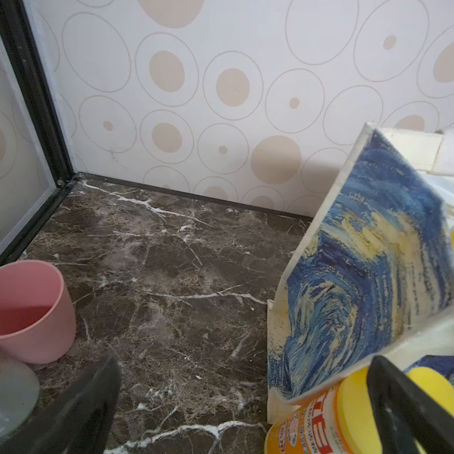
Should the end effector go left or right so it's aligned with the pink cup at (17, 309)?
left
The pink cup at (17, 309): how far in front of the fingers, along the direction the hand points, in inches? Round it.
6in
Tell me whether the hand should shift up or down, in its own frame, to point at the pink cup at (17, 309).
down
